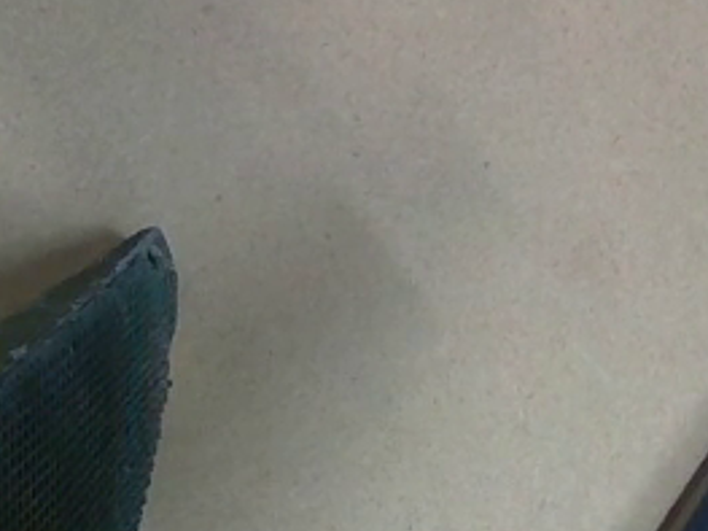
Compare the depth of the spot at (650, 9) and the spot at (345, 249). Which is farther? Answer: the spot at (650, 9)
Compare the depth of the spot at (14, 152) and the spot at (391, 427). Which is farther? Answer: the spot at (391, 427)
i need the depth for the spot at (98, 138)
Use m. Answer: 0.156 metres
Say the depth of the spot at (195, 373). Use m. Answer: 0.165 metres
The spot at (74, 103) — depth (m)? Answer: 0.155 metres
